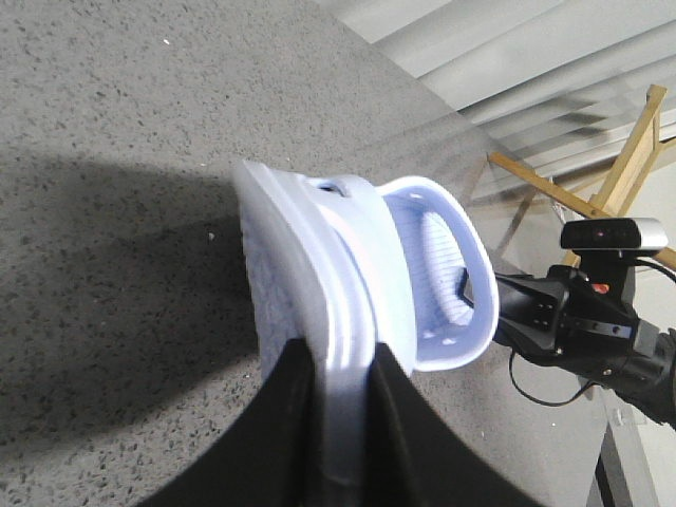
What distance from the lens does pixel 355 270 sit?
11.0 centimetres

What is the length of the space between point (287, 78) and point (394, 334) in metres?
0.290

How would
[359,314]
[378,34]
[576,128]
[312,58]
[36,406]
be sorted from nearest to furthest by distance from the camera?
1. [359,314]
2. [36,406]
3. [312,58]
4. [378,34]
5. [576,128]

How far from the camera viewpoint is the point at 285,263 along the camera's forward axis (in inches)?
4.19

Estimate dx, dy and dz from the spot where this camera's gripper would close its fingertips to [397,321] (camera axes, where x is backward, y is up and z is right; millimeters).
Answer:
(-32, 8, 17)

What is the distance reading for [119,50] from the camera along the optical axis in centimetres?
25.5

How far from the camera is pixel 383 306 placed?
0.124m

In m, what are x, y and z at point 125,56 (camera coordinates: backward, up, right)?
(-0.257, 0.086, -0.104)

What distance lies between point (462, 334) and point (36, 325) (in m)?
0.222

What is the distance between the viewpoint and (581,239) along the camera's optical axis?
1.309 feet

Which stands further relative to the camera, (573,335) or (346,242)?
(573,335)

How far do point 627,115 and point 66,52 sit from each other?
3.760 feet

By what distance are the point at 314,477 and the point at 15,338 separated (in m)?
0.135

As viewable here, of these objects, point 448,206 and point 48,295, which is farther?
point 448,206

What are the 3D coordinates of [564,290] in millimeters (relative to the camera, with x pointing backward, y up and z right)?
(-356, -40, 153)

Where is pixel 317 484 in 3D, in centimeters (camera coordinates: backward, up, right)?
(-9.4, -4.5, -0.4)

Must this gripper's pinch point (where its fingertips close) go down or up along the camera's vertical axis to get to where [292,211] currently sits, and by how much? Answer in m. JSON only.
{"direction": "up", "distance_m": 0.037}

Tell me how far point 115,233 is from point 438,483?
7.66 inches

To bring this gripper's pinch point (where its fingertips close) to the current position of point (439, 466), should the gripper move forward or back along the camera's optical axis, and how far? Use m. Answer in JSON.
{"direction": "back", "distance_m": 0.046}

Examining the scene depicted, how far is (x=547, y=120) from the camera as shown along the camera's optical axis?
1.029 meters

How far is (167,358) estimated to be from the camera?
0.231 meters

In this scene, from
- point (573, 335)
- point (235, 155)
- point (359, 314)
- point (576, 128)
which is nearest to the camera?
point (359, 314)

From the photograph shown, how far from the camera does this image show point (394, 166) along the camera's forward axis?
0.537 m

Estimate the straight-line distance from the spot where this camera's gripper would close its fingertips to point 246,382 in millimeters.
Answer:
165

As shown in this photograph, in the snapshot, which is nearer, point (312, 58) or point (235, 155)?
point (235, 155)

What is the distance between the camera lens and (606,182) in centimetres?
82.9
